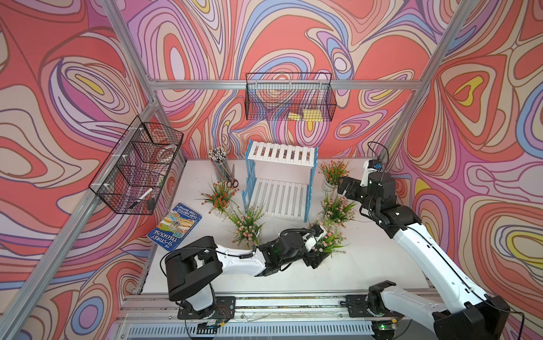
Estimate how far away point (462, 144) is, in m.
0.731
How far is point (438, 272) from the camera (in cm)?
43.3
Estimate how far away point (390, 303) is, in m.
0.612
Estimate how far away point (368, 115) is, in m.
1.063
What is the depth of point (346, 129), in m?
1.126
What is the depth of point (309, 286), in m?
0.792
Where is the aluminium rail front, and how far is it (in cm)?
(325, 316), 74.0 cm
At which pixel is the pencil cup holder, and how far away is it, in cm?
(217, 155), 98.6 cm
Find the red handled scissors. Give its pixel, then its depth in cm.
(233, 183), 111.4 cm
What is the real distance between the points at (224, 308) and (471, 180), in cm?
95.7
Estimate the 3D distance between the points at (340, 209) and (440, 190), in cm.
40.2
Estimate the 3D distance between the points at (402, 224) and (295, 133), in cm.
76.1
